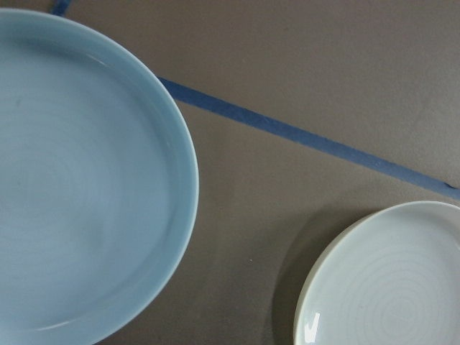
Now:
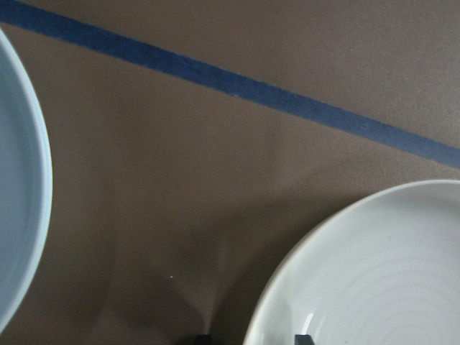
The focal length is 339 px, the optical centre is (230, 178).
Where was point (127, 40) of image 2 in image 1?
[233, 106]
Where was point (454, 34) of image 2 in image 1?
[438, 103]
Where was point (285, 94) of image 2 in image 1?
[329, 142]
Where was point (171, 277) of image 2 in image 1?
[251, 259]
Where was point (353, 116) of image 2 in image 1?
[371, 157]
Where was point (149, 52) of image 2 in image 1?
[245, 114]
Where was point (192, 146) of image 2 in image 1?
[269, 174]
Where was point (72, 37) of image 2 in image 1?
[200, 103]
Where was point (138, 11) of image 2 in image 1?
[241, 87]
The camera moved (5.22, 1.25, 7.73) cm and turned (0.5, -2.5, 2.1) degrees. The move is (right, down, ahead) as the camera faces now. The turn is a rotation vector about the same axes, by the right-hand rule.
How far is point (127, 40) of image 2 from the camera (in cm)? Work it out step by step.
Same point in image 1: (233, 106)
Lens distortion: small
Corrected for the turn = (233, 106) rotated by (-0.5, 2.5, -2.1) degrees = (245, 109)
Disparity in x = 245 - 127 = 118 px
Pixels from centre = 245 - 230 = 15 px
Depth = (focal length * move right - pixels from centre * move ahead) / disparity = (339 * 5.22 - 15 * 7.73) / 118 = (1769.58 - 115.95) / 118 = 1653.63 / 118 = 14.0 cm
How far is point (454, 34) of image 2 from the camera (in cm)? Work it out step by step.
Same point in image 1: (438, 103)
Lens distortion: small
Corrected for the turn = (438, 103) rotated by (-0.5, 2.5, -2.1) degrees = (456, 96)
Disparity in y = 96 - 34 = 62 px
Pixels from centre = 96 - 178 = -82 px
Depth = (focal length * move down - pixels from centre * move ahead) / disparity = (339 * 1.25 - (-82) * 7.73) / 62 = (423.75 - (-633.86)) / 62 = 1057.61 / 62 = 17.1 cm
